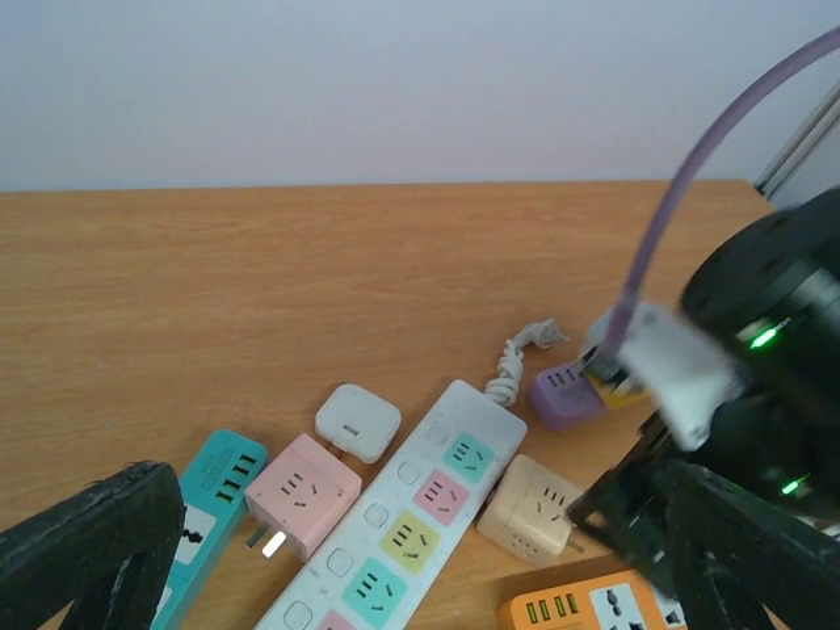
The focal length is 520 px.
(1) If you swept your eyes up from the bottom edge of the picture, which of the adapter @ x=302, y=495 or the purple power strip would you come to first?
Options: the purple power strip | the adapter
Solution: the adapter
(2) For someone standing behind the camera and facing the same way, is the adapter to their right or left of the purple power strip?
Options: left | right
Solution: left
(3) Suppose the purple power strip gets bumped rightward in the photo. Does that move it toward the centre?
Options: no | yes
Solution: no
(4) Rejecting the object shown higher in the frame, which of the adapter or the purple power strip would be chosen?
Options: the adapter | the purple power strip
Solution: the adapter
